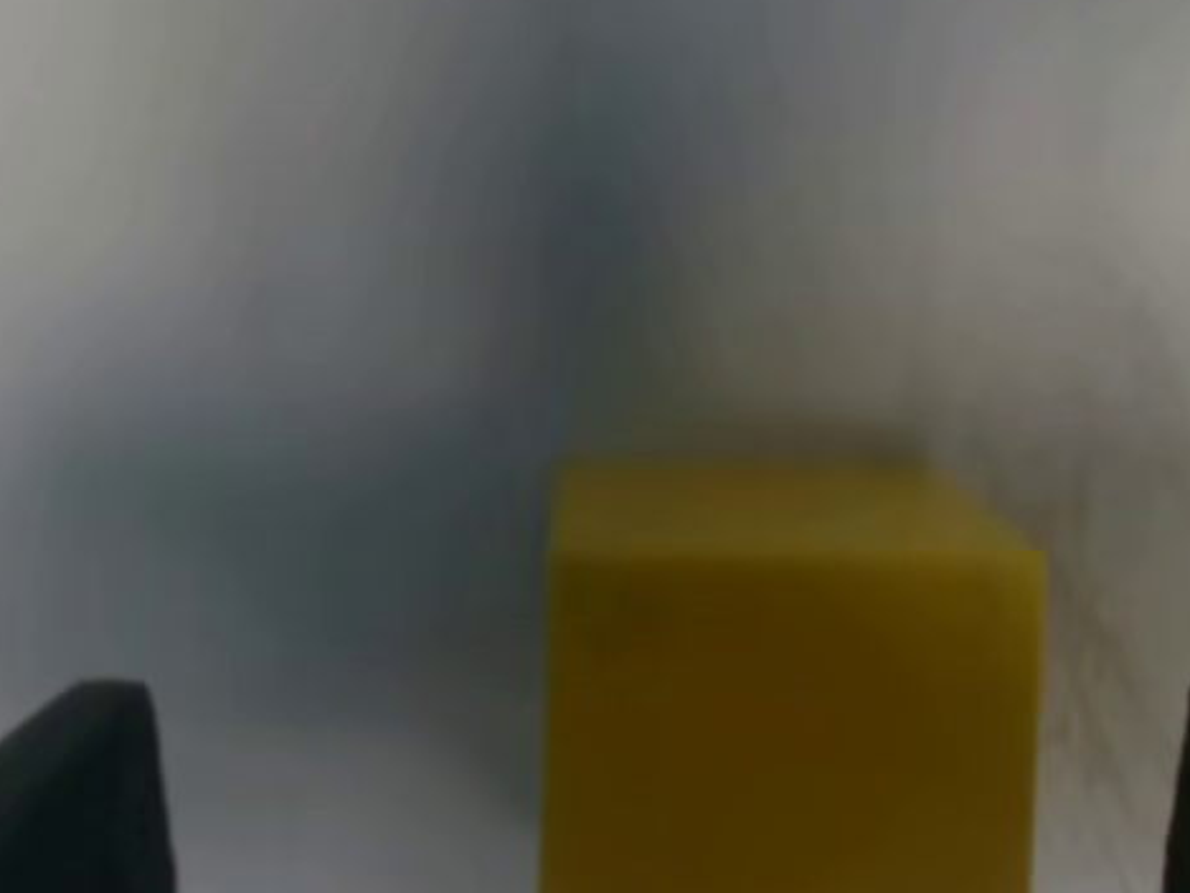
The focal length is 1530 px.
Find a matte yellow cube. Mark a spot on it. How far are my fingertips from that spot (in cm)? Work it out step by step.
Where the fingertips would meet: pixel (687, 732), depth ~ 12.4 cm
Matte yellow cube: pixel (797, 650), depth ~ 12.2 cm
Ahead = object depth - fingertip depth = 12.2 - 12.4 = -0.2 cm
Right of the fingertips ~ 0.9 cm
Down from the fingertips ~ -0.7 cm
Total distance = sqrt(ahead**2 + right**2 + down**2) = sqrt((-0.2)**2 + 0.9**2 + (-0.7)**2) = 1.2 cm
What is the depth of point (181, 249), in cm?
15.7
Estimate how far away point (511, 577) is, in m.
0.163
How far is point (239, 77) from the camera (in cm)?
15.6
